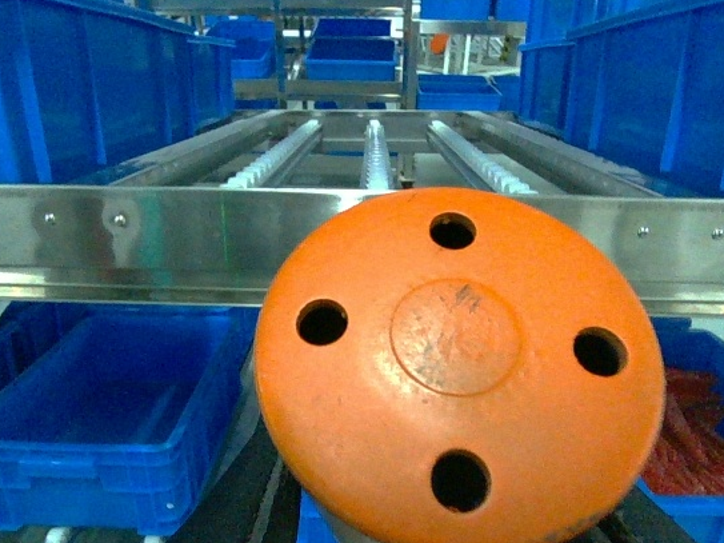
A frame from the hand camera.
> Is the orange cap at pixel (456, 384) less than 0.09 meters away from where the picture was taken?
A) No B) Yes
B
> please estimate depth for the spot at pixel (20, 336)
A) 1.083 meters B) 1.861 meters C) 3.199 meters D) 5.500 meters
A
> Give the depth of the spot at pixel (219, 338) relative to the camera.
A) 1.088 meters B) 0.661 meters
A
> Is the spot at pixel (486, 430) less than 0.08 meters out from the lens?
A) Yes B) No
A
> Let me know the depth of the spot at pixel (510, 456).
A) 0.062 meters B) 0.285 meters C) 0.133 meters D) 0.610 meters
A
